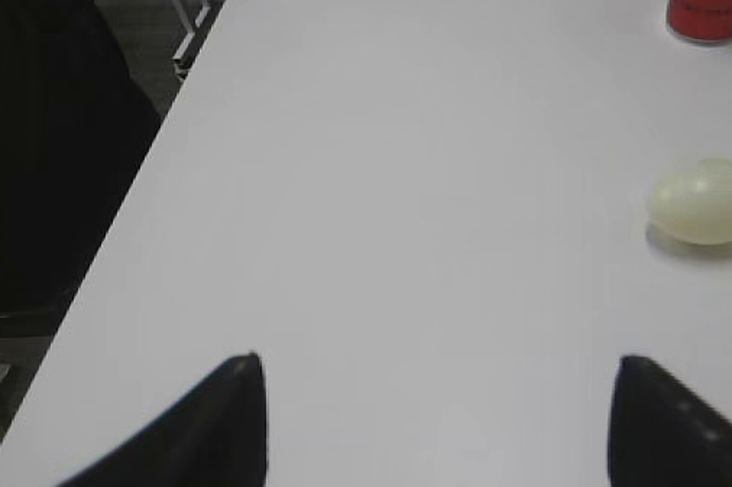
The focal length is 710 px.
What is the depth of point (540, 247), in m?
0.386
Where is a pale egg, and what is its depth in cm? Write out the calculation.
Position in the image: (703, 203)
Opposite edges: (705, 159), (705, 246)
Span in pixels = 246 − 159 = 87 px
True span ≈ 4.4 cm
Distance from the camera = focal length × true span / span in pixels = 710 × 4.4 / 87 = 35.9 cm
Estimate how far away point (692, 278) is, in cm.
36.7
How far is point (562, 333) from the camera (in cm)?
35.4
